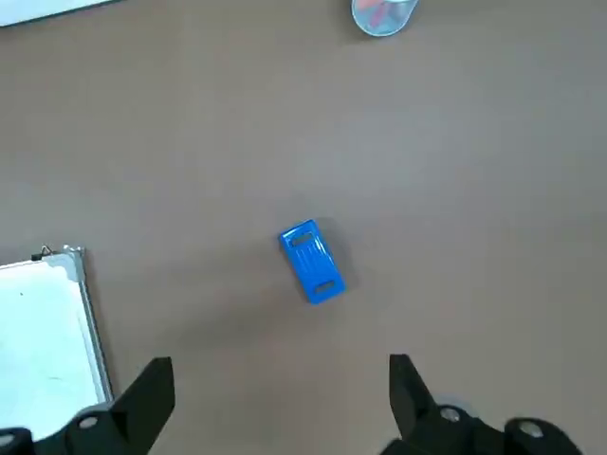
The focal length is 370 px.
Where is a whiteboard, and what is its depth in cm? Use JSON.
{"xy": [47, 332], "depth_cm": 53.7}
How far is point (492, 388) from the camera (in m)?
0.524
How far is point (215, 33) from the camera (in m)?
0.508
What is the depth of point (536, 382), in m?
0.521
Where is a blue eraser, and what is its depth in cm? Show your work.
Location: (312, 263)
Edge pixels: (295, 226), (330, 299)
Size in pixels = sqrt((330 - 295)**2 + (299 - 226)**2) = 81 px
Actual size ~ 10.9 cm
Depth = focal length * actual size / size in pixels = 370 * 10.9 / 81 = 49.8 cm
